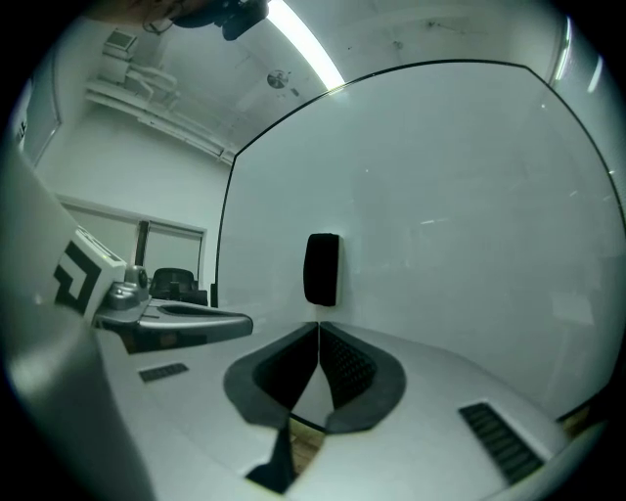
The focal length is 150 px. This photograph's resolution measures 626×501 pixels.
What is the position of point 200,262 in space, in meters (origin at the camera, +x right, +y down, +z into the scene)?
(-1.514, 0.175, 1.652)

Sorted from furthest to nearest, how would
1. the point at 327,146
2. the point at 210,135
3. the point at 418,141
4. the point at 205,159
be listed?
the point at 205,159 > the point at 210,135 > the point at 327,146 > the point at 418,141

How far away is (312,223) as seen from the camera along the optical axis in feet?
0.888

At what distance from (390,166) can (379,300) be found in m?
0.208

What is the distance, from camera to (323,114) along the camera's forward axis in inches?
11.94

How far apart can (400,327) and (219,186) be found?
2492mm

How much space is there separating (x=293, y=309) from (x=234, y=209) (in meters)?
0.384

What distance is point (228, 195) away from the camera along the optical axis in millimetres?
499

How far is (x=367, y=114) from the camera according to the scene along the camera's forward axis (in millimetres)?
237

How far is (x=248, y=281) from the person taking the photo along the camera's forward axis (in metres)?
0.352

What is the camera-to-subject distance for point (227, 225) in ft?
1.507

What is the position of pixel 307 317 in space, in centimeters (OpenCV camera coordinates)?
(-1.4, 12.1, 24.8)

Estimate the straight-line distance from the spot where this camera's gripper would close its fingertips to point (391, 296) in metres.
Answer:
0.136

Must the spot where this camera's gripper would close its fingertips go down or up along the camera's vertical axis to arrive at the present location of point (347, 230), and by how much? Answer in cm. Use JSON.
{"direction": "up", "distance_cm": 8.3}

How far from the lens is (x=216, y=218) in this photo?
6.032 feet

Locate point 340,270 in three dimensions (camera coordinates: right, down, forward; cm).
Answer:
(3.9, 3.2, 22.1)

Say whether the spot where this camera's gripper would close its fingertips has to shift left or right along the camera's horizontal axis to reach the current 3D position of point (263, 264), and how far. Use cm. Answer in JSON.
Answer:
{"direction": "left", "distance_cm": 11.2}

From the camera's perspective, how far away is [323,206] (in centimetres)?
26.4

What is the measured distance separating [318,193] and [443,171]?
0.214 meters

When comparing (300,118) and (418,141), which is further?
(300,118)

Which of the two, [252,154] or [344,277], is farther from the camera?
[252,154]

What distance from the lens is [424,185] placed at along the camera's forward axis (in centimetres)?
17.6

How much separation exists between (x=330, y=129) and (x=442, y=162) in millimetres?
245

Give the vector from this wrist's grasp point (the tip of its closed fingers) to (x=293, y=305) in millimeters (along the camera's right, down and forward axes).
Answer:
(-33, 54, 161)

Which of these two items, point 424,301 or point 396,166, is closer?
point 424,301

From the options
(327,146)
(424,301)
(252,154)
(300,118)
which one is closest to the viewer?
(424,301)

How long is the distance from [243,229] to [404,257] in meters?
0.399
